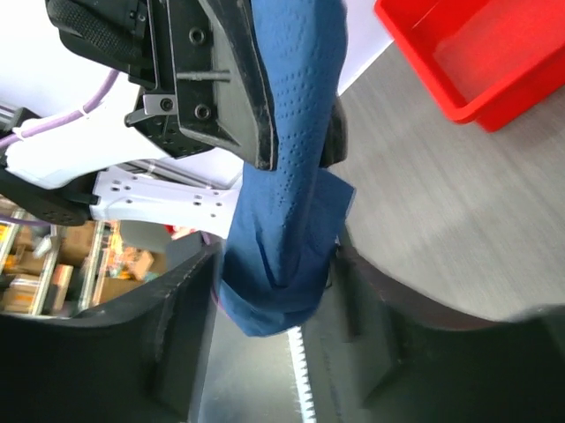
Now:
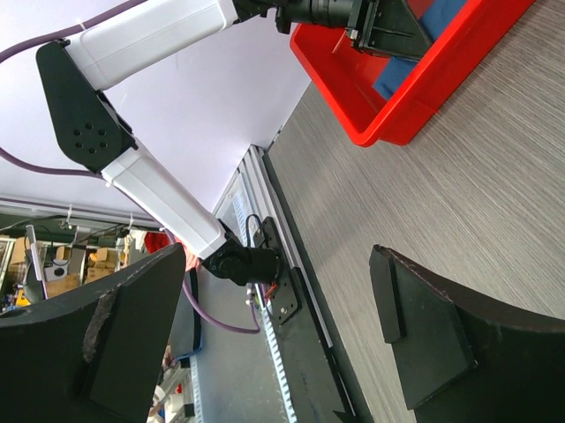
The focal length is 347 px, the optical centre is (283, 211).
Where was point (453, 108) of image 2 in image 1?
[558, 102]
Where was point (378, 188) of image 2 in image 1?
[448, 174]
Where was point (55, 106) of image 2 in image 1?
moved
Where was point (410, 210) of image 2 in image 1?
[485, 201]
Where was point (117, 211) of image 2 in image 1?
hidden
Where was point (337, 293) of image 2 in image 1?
hidden
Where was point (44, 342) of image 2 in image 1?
on the gripper
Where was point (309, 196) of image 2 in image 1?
[359, 172]
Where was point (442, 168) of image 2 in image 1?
[534, 162]
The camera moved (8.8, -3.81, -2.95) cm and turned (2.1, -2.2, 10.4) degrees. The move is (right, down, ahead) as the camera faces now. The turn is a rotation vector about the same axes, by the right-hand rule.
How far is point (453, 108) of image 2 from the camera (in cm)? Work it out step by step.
In image 1: (558, 102)
Lens distortion: small
With the camera's turn undone = (558, 102) rotated by (-2.1, 2.2, -10.4) degrees = (553, 63)
Shift in x = 553 - 453 = 100 px
Pixels from centre = 553 - 283 = 270 px
Depth = (focal length * move right - pixels from centre * move ahead) / shift = (347 * 8.8 - 270 * (-2.95)) / 100 = (3053.6 - (-796.5)) / 100 = 3850.1 / 100 = 38.5 cm
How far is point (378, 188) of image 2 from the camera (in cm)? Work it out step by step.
In image 1: (448, 174)
Lens distortion: small
With the camera's turn undone = (448, 174) rotated by (-2.1, 2.2, -10.4) degrees = (455, 155)
Shift in x = 455 - 378 = 77 px
Pixels from centre = 455 - 283 = 172 px
Depth = (focal length * move right - pixels from centre * move ahead) / shift = (347 * 8.8 - 172 * (-2.95)) / 77 = (3053.6 - (-507.4)) / 77 = 3561 / 77 = 46.2 cm
